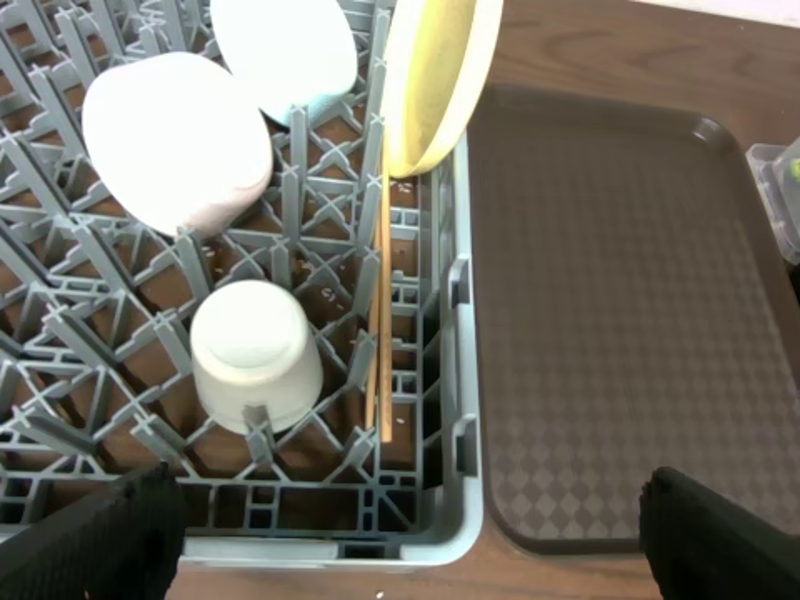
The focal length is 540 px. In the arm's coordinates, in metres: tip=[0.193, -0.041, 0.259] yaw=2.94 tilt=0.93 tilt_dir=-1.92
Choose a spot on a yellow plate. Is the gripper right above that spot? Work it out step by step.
Yellow plate: pixel (439, 32)
Spot straight below the gripper: (334, 538)
Error right in the picture ≈ 0.048 m
Error up in the picture ≈ 0.338 m
Picture right, in the arm's axes = (cos(yaw), sin(yaw)) = (cos(2.94), sin(2.94)) = (-0.980, 0.200)
Picture up, in the arm's axes = (-sin(yaw), cos(yaw)) = (-0.200, -0.980)
Move = error right * picture right + error up * picture up = 0.048 * (-0.980, 0.200) + 0.338 * (-0.200, -0.980) = (-0.115, -0.322) m
Target = tip + move = (0.193, -0.041) + (-0.115, -0.322) = (0.078, -0.363) m
Distance to move = sqrt((-0.115)^2 + (-0.322)^2) = 0.342 m
Lined up (within 0.02 m)? 0.342 >= 0.02, so no
